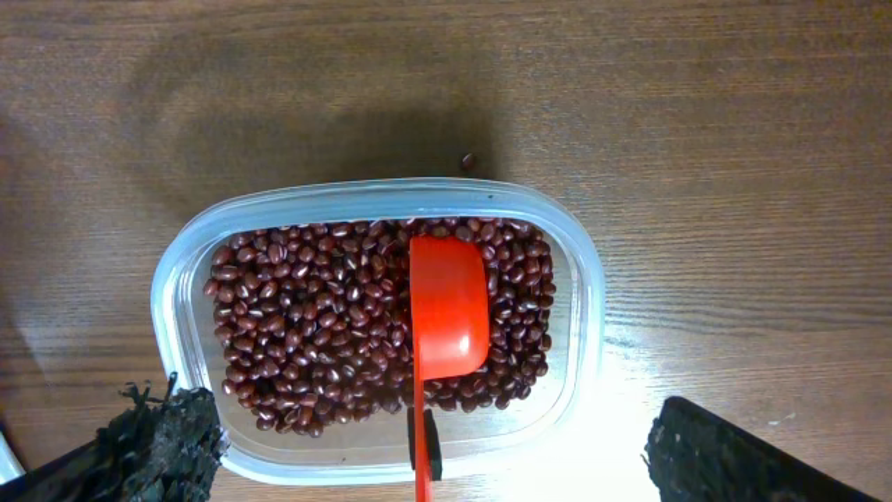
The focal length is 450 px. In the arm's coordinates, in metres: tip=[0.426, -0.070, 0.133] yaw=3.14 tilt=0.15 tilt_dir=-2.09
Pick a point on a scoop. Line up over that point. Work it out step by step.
Scoop: at (448, 276)
Going straight down, the gripper lands at: (427, 281)
Gap right in the image ≈ 0.008 m
Gap up in the image ≈ 0.001 m
Image right, in the arm's axes = (cos(yaw), sin(yaw)) = (cos(3.14), sin(3.14)) = (-1.000, 0.002)
Image up, in the arm's axes = (-sin(yaw), cos(yaw)) = (-0.002, -1.000)
Move = gap right × image right + gap up × image up = 0.008 × (-1.000, 0.002) + 0.001 × (-0.002, -1.000) = (-0.008, -0.001) m
New position = tip + move = (0.426, -0.070) + (-0.008, -0.001) = (0.418, -0.071) m
Distance to move = √((-0.008)² + (-0.001)²) = 0.008 m
Lined up to begin with (within 0.02 m)? 0.008 < 0.02, so yes
